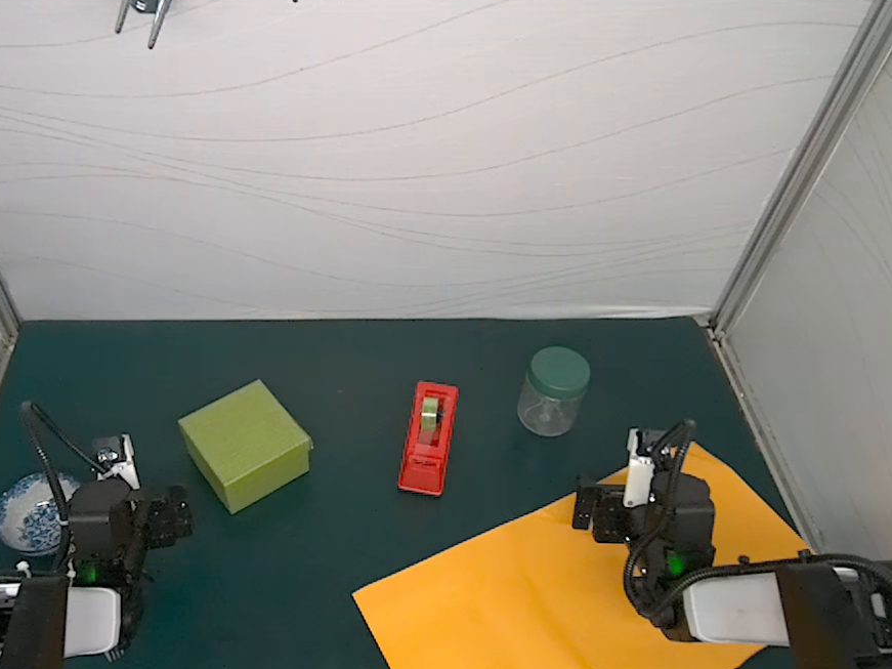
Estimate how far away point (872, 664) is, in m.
0.48
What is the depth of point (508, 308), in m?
1.26
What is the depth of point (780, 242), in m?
1.13
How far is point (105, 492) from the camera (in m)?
0.76
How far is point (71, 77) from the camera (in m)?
0.96
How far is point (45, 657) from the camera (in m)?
0.48
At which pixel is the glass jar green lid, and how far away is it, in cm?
(553, 383), 103.5 cm
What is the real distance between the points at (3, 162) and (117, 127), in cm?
17.0
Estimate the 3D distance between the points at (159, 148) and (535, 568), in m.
0.76
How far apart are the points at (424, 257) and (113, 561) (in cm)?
68.2
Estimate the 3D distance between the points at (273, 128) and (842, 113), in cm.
74.1
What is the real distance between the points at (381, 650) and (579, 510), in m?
0.29
